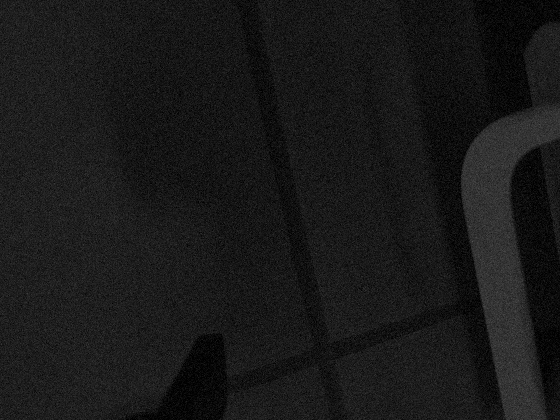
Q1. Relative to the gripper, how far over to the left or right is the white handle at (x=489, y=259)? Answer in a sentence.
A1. The horizontal offset in the image from the tool tip to the white handle at (x=489, y=259) is 3.2 cm to the right.

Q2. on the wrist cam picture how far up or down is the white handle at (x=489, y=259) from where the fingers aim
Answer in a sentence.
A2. On the wrist cam picture, the white handle at (x=489, y=259) is away from where the fingers aim, vertically, by 3.1 cm up.

